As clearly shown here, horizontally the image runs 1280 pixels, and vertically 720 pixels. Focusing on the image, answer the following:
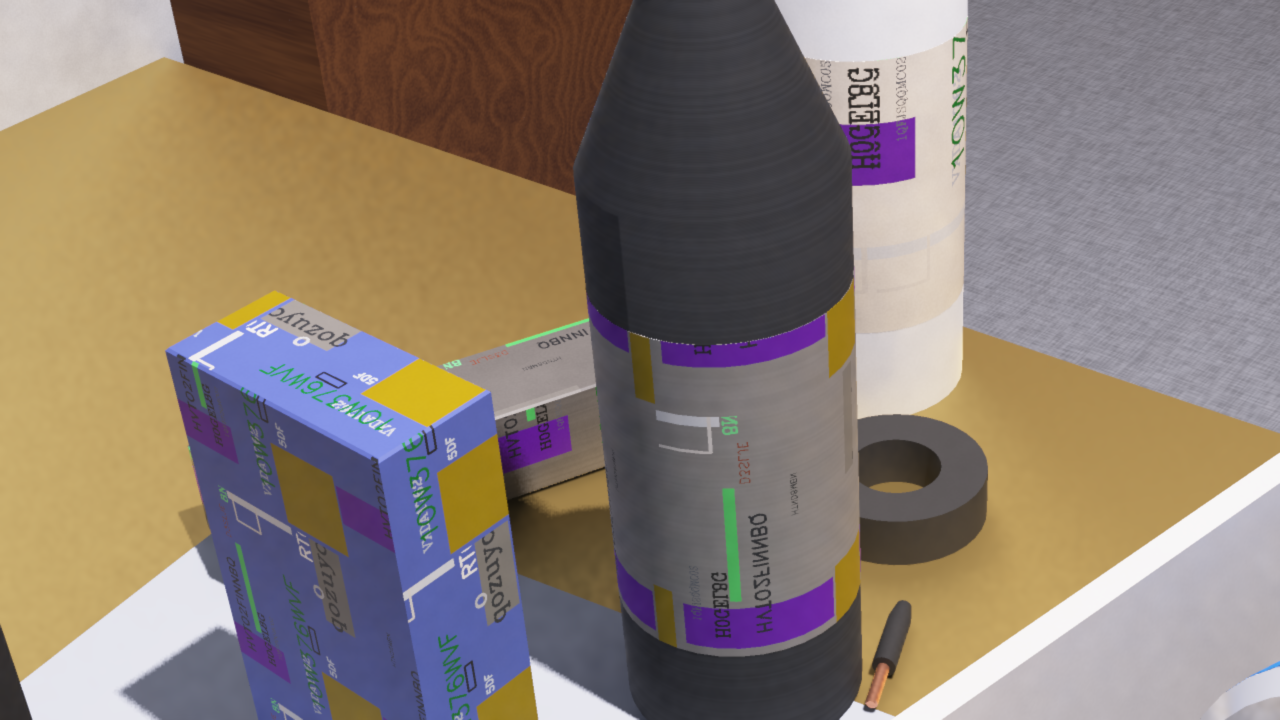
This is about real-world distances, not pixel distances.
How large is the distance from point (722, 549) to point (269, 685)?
0.144 metres

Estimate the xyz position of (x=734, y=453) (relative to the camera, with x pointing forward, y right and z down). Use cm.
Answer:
(53.0, 2.6, 2.6)

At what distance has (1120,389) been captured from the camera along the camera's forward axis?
2.436 feet

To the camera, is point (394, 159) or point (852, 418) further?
point (394, 159)

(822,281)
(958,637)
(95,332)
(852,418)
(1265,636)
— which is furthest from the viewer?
(95,332)

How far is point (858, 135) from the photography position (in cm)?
67.2

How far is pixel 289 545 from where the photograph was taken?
0.523 metres

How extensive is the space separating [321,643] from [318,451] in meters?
0.076

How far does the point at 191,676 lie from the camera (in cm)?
64.2

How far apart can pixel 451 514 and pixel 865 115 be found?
249 millimetres

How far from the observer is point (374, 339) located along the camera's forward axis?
51.5 centimetres

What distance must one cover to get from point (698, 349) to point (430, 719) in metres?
0.123

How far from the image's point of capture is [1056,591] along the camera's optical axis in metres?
0.646

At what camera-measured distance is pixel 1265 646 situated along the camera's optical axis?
437mm

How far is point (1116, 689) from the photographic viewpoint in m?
0.399

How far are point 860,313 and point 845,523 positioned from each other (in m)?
0.162

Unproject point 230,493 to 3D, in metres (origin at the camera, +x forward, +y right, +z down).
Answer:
(0.533, -0.114, 0.037)

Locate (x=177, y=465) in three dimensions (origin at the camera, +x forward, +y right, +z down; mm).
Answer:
(749, -181, 41)

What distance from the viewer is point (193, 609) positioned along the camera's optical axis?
26.46 inches

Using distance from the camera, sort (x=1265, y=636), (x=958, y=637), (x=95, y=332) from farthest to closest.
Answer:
1. (x=95, y=332)
2. (x=958, y=637)
3. (x=1265, y=636)

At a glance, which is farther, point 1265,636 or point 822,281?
point 822,281

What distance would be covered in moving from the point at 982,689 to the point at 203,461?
0.256 metres

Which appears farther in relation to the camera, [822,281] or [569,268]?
[569,268]
